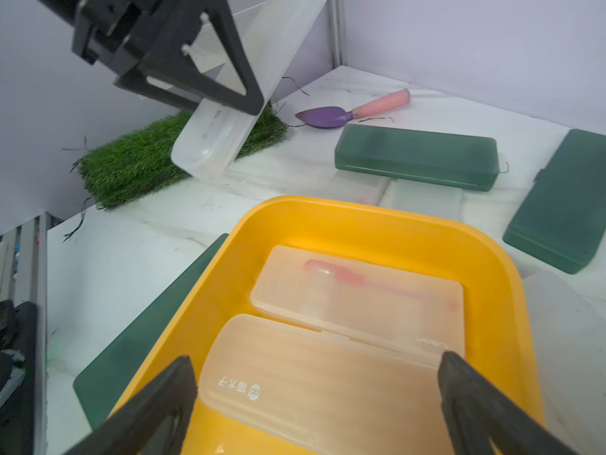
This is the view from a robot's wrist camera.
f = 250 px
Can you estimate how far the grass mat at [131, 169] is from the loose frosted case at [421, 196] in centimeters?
45.5cm
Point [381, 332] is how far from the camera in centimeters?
22.0cm
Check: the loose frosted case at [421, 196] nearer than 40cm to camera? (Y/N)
Y
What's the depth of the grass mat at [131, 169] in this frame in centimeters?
43.4cm
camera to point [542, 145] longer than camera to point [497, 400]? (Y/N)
Y
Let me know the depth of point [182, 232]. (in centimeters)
38.4cm
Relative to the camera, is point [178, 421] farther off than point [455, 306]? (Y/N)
N
